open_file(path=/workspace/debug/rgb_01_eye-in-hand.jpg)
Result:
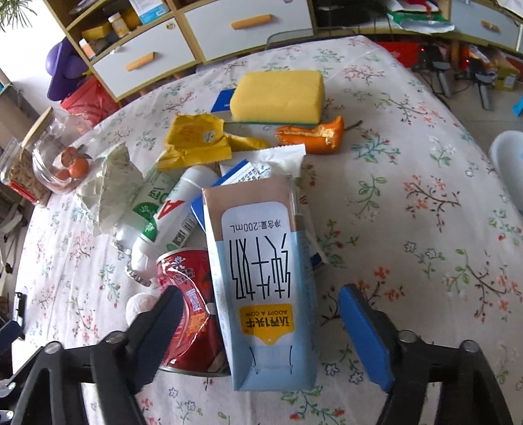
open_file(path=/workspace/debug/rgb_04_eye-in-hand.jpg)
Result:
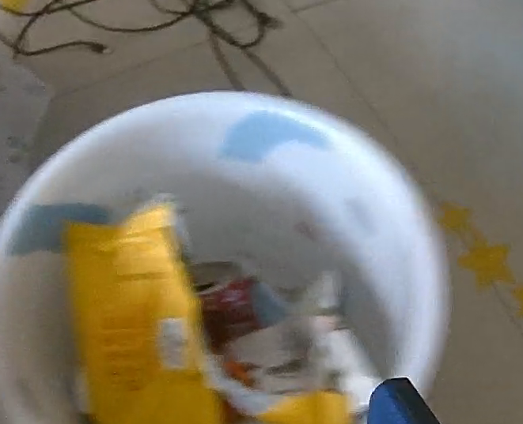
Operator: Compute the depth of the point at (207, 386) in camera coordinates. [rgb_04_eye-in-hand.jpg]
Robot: Approximately 22.6 centimeters.
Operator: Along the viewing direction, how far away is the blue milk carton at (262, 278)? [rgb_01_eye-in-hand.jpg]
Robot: Approximately 10.8 centimeters.
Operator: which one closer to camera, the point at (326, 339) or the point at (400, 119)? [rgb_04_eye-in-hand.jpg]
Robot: The point at (326, 339).
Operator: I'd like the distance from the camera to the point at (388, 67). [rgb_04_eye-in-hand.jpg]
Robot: Approximately 64.1 centimeters.
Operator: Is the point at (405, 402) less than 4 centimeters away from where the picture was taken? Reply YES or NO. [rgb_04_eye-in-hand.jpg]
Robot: NO.
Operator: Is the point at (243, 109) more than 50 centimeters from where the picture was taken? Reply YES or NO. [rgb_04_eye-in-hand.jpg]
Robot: NO.
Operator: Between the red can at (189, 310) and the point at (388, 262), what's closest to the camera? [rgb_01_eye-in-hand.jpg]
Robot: The red can at (189, 310).
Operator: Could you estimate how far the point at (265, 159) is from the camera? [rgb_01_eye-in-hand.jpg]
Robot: Approximately 18.6 centimeters.
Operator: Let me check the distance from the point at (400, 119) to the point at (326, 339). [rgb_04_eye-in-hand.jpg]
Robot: Approximately 41.3 centimeters.
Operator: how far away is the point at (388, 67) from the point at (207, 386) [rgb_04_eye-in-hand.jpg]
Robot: Approximately 51.8 centimeters.
